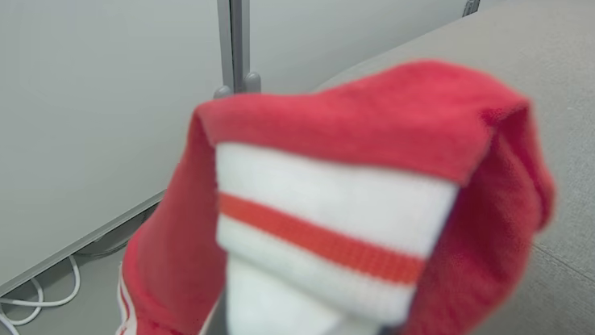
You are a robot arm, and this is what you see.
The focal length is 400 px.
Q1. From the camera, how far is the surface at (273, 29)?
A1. 0.762 m.

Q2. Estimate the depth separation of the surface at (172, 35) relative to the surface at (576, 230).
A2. 0.256 m.

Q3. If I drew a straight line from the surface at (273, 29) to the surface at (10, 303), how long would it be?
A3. 0.658 m.

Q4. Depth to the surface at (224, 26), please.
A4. 0.673 m.

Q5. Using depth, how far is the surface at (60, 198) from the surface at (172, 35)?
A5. 0.298 m.

